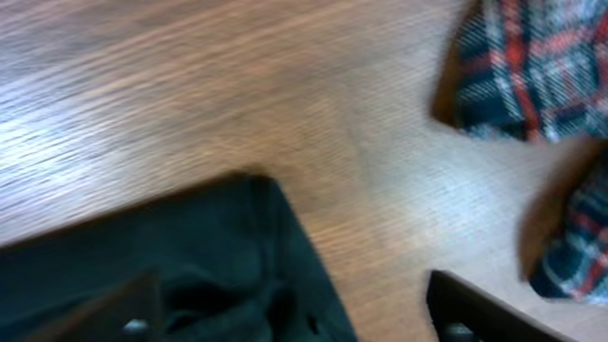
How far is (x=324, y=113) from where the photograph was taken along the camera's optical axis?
0.466 feet

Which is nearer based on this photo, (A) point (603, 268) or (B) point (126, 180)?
(B) point (126, 180)

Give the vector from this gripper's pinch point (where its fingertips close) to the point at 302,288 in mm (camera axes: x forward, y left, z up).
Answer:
(75, -1, -31)

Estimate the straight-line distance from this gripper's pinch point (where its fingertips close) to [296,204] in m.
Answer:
0.063

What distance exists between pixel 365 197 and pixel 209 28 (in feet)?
0.348

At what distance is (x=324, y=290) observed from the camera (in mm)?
174

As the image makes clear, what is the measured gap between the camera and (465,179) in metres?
0.166

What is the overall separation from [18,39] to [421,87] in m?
0.166

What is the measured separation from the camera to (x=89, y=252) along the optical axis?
0.145 meters

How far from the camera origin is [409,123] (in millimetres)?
150

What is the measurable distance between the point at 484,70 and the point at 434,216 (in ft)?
0.259

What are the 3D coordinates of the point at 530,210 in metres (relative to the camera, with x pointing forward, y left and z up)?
(0.180, -0.135, -0.024)

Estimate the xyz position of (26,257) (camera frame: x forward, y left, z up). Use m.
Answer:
(0.142, 0.128, -0.041)

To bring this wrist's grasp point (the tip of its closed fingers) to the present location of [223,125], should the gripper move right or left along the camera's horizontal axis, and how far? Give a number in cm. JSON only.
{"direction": "left", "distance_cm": 3.4}

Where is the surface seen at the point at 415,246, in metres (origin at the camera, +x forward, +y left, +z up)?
(0.175, -0.065, -0.044)

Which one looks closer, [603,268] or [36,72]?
[36,72]

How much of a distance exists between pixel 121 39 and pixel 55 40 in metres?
0.024

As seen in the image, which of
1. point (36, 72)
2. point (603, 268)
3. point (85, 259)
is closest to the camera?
point (36, 72)

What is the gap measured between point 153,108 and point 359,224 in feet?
0.374

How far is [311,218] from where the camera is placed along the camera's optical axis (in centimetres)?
15.9

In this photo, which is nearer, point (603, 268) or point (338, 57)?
point (338, 57)

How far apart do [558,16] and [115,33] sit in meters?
0.174

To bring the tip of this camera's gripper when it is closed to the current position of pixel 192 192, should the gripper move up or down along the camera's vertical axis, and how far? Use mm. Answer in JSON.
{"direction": "up", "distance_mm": 24}

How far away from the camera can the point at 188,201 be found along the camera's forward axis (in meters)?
0.145

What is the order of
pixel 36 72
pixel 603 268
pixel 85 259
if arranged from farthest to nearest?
1. pixel 603 268
2. pixel 85 259
3. pixel 36 72

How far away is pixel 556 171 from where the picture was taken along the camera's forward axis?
0.173 meters

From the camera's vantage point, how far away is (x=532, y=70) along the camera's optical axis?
0.129 metres
